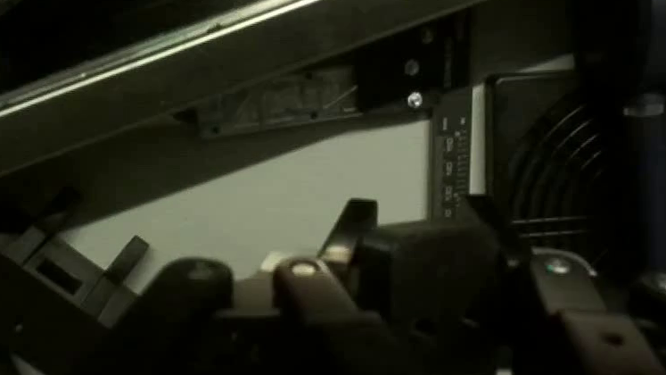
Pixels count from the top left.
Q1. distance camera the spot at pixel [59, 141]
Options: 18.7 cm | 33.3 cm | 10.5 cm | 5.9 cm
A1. 18.7 cm

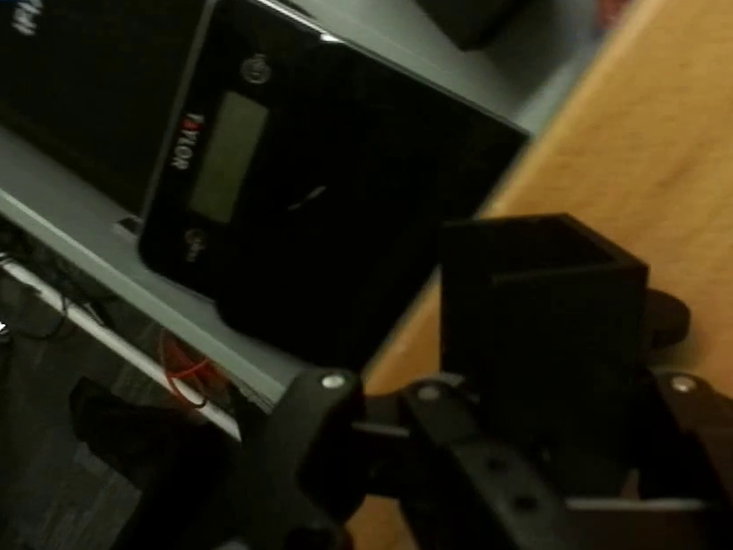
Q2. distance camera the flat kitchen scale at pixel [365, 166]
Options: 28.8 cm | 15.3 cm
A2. 28.8 cm

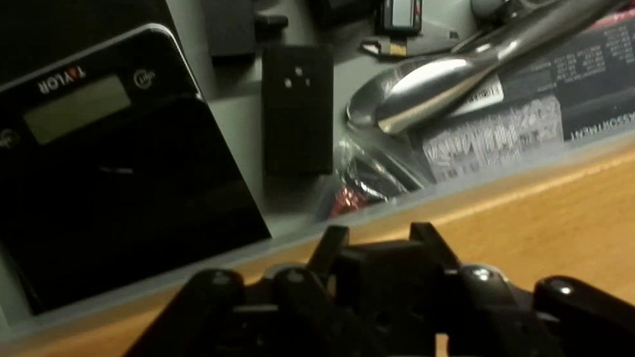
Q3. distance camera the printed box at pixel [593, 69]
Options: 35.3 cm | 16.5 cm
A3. 35.3 cm

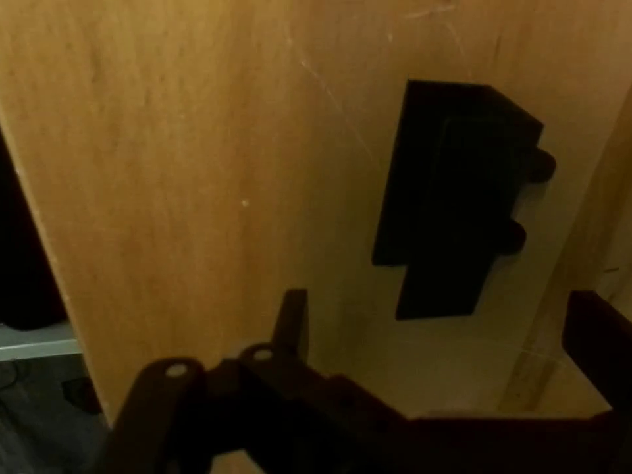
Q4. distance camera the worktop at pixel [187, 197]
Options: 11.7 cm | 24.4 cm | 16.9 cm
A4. 16.9 cm

